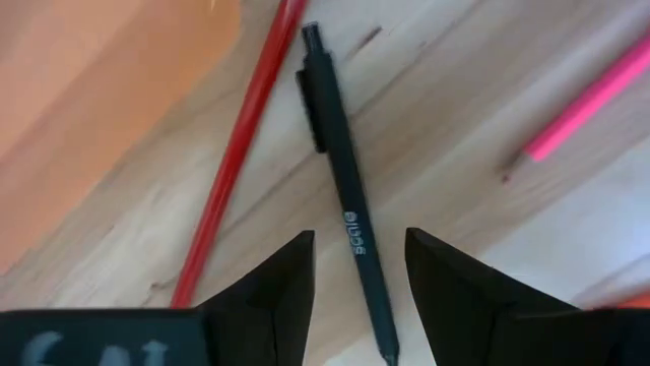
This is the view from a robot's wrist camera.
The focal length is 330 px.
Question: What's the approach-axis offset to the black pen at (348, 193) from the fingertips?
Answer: The approach depth from the fingertips to the black pen at (348, 193) is about 1.9 centimeters.

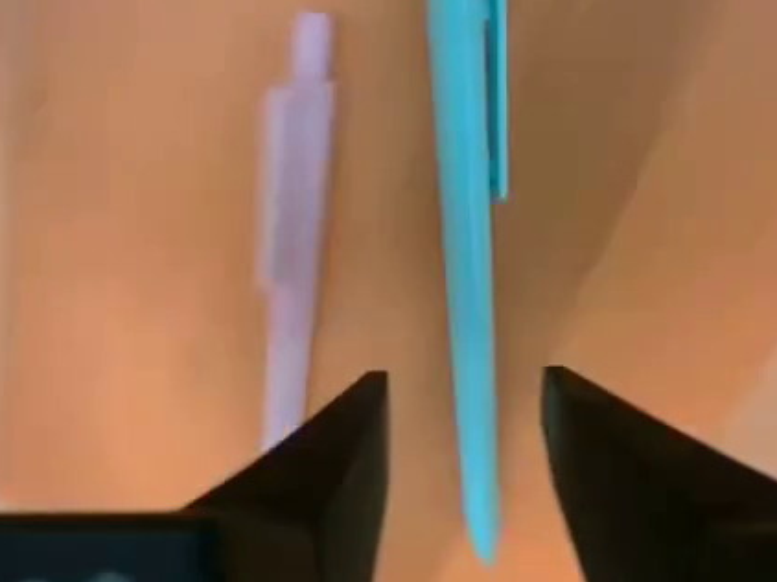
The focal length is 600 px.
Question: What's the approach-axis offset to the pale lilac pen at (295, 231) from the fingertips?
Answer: The approach depth from the fingertips to the pale lilac pen at (295, 231) is about 2.0 centimeters.

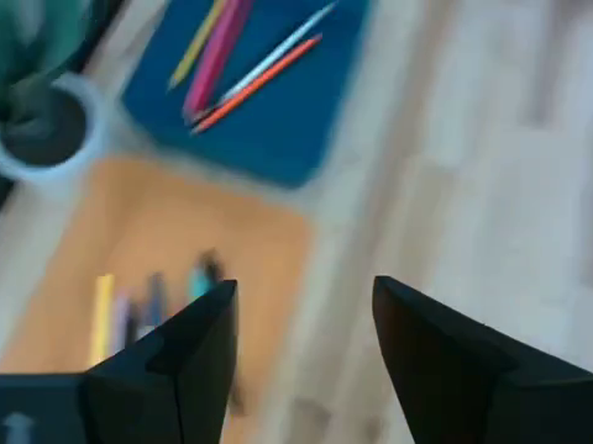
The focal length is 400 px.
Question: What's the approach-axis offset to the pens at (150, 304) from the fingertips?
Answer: The approach depth from the fingertips to the pens at (150, 304) is about 21.4 centimeters.

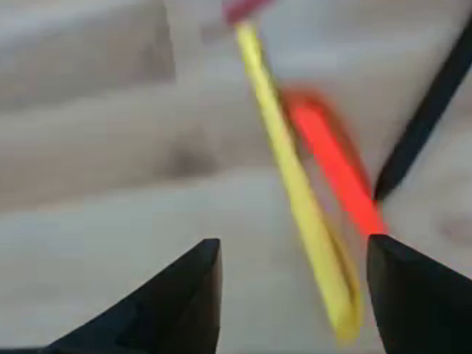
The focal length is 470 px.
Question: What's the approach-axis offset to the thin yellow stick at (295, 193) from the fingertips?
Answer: The approach depth from the fingertips to the thin yellow stick at (295, 193) is about 8.6 centimeters.

